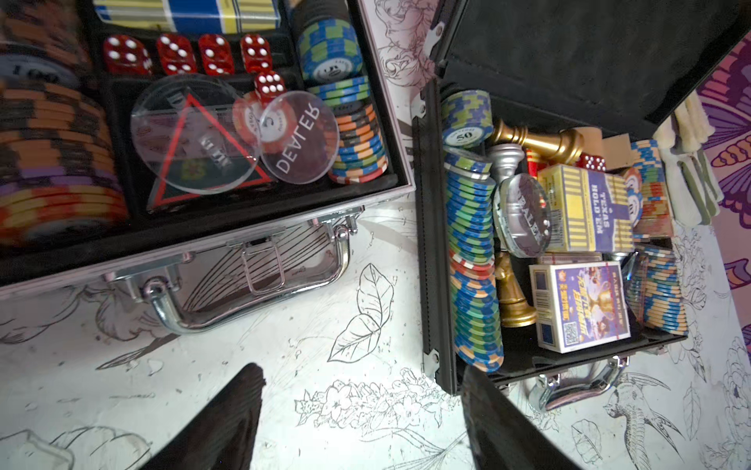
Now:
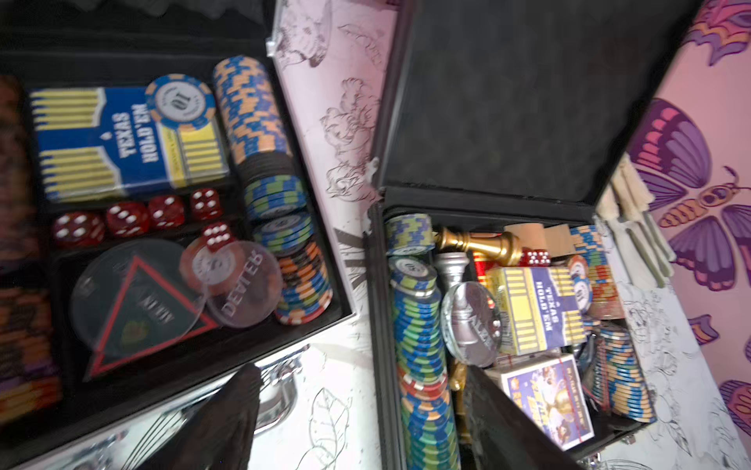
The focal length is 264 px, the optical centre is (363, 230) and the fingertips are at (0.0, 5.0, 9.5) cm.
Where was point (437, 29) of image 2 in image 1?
out of view
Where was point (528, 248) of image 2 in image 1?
[586, 152]
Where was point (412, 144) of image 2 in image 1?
[483, 13]
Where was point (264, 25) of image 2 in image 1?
out of view
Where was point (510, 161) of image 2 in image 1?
[582, 56]
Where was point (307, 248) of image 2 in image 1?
[365, 108]
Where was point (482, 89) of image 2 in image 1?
out of view
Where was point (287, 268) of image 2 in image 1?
[345, 125]
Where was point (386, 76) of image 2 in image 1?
out of view
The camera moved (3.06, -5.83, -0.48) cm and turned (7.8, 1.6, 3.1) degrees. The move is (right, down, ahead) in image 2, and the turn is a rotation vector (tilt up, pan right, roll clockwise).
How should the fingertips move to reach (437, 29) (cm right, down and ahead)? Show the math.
Match in image 1: out of view, so can't triangulate
Depth ≈ 16.5 cm
Right of the camera ≈ 4.6 cm
Down from the camera ≈ -11.7 cm
Offset = (right, down, depth) − fingertips = (4.6, -11.7, 16.5) − (0.0, 5.0, 9.5) = (4.6, -16.7, 7.0) cm
Would closing now pinch that exact spot? no
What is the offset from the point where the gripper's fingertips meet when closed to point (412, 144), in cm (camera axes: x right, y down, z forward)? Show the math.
Match in image 1: (483, 13)
Lens distortion: small
Without the rotation = (483, 13) rotated by (-7.8, -1.6, -3.1) degrees = (454, 64)
Shift in y = 64 − 144 = -80 px
Pixels from centre = 64 − 230 = -166 px
Depth = (focal length × move down − pixels from centre × move ahead) ÷ shift = (264 × (-5.83) − (-166) × (-0.48)) ÷ (-80) = (-1539.12 − 79.68) ÷ (-80) = -1618.8 ÷ (-80) = 20.2 cm
Right of the camera ≈ 3.7 cm
Down from the camera ≈ -6.2 cm
Offset = (right, down, depth) − fingertips = (3.7, -6.2, 20.2) − (0.0, 5.0, 9.5) = (3.7, -11.2, 10.7) cm
Would closing now pinch that exact spot? no
